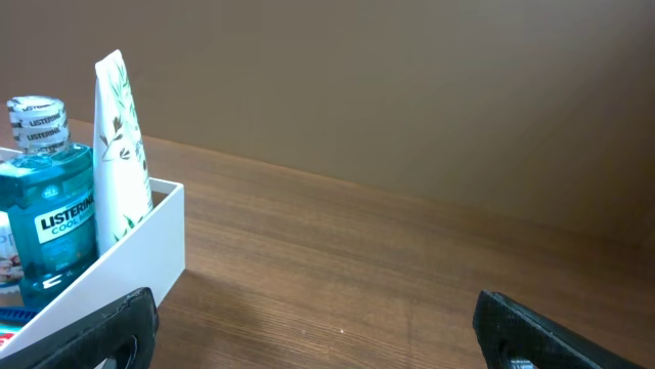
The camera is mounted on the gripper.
Is the bottle at (46,174) right of the gripper or left of it?
Left.

Estimate the left/right move needed to align the gripper with the box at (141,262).
Left 0.146 meters.

Should you shift left or right to be lined up with the white tube at (124,195)?
Left.

If the hand keeps moving straight where it points, how far until the fingertips are level with the box?
0.139 meters.

What's the approach-axis offset to the white tube at (124,195) from the fingertips?
0.158 meters.

